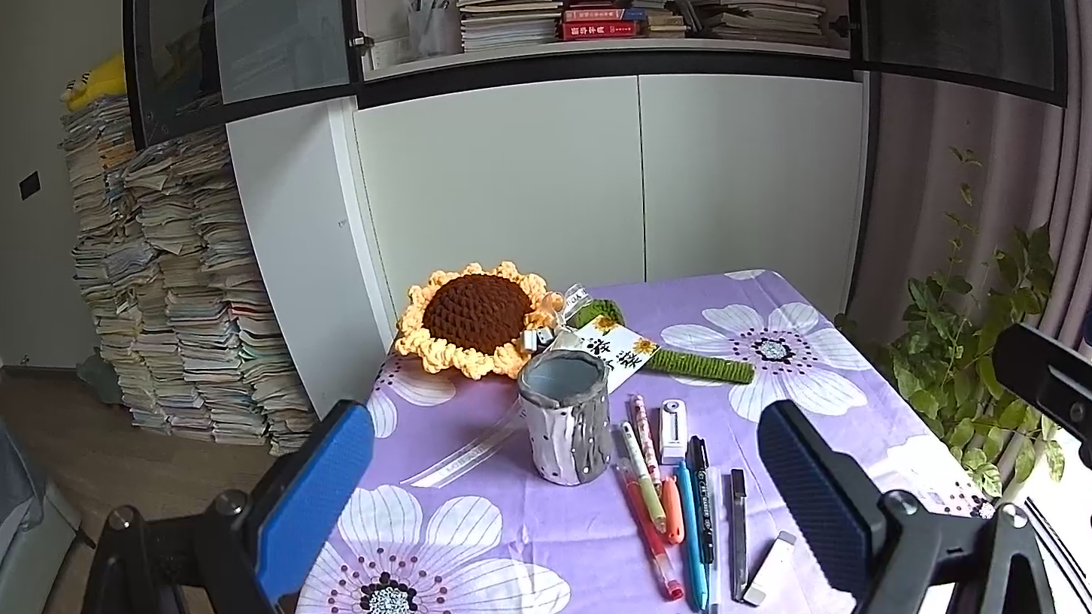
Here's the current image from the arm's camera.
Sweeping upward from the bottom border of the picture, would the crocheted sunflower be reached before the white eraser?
no
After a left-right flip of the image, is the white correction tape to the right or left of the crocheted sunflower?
left
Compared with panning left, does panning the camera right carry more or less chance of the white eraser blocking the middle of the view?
more
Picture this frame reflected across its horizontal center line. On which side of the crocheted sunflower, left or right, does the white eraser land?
right
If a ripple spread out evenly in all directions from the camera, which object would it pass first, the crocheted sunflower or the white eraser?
the white eraser
